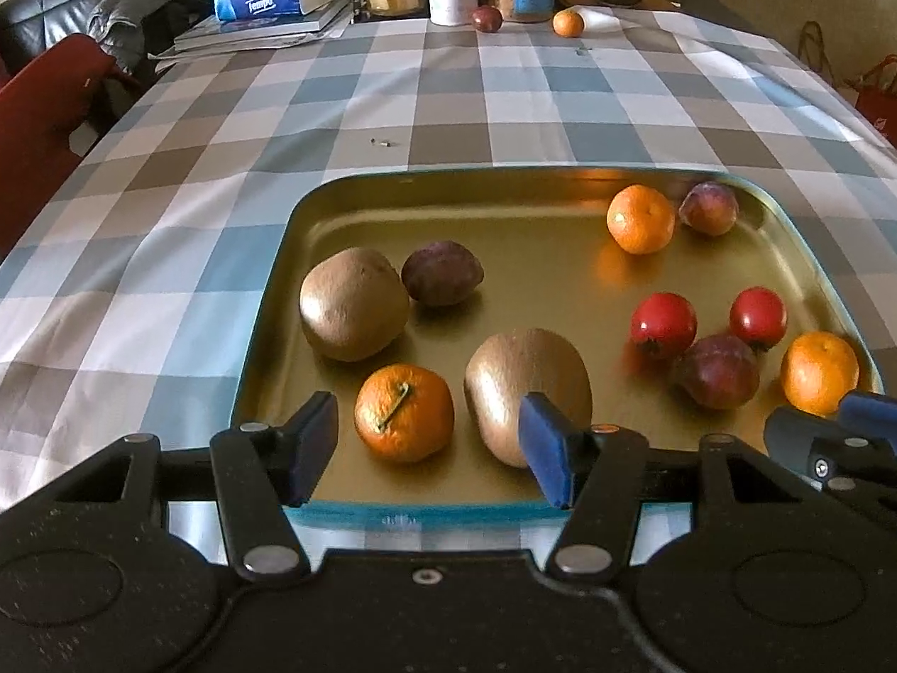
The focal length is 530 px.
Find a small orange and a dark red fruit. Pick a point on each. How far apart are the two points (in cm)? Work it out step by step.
Small orange: at (403, 407), depth ≈ 20.7 cm
Dark red fruit: at (663, 324), depth ≈ 23.7 cm
Offset across the image ≈ 12.7 cm
Depth offset = 23.7 - 20.7 = 3.0 cm
Total distance = √(offset across the image² + depth offset²) = √(12.7² + 3.0²) = 13.0 cm
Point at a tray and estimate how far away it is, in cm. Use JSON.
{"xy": [557, 273], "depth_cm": 29.7}
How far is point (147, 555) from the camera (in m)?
0.055
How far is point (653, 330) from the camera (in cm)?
23.9
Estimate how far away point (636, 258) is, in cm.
30.2
